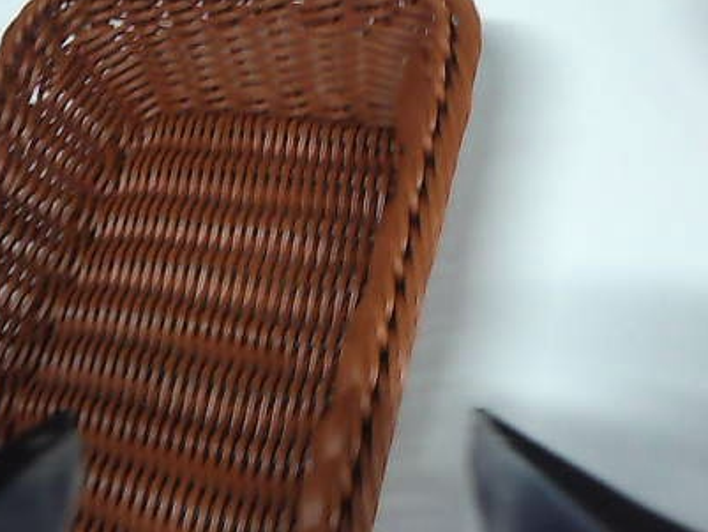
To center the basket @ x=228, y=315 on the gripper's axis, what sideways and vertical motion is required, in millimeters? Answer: 19 millimeters to the left, then 56 millimeters down
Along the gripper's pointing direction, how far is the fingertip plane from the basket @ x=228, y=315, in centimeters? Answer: 18.5 centimeters
